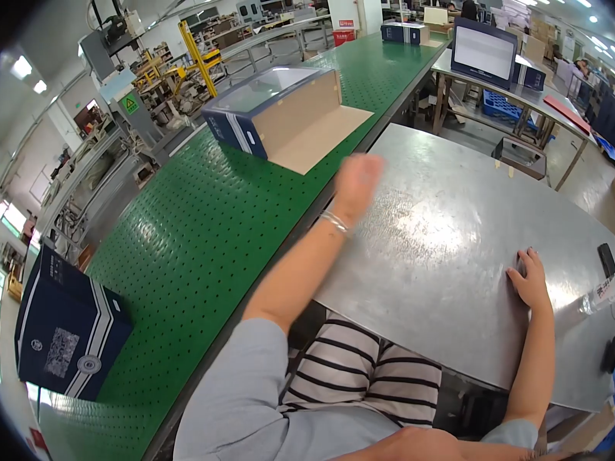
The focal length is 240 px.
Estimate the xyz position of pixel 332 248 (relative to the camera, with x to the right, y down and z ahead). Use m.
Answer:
(0.042, 0.030, 0.394)

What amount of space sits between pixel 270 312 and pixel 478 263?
43.7 centimetres

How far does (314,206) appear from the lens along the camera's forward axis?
22.28 inches

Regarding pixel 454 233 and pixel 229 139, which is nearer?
pixel 454 233

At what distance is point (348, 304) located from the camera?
1.429 ft

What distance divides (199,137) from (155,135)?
1032mm

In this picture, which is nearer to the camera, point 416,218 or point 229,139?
point 416,218

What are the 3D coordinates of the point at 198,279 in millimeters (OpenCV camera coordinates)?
(-269, 119, 529)

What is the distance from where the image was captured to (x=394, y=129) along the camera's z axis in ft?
2.27

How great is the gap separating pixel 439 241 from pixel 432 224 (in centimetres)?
4.7

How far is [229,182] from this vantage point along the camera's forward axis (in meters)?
0.70

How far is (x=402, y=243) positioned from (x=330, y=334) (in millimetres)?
260

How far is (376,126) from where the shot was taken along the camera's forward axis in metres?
0.71

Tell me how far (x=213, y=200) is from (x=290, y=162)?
0.854ft

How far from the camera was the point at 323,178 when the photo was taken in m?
0.62

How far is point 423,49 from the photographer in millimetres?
1391

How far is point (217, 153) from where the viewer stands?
2.717 ft

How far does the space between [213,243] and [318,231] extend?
1.074 ft

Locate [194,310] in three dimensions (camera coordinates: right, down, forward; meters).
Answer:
(-0.266, 0.185, 0.484)

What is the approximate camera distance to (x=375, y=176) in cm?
38.4
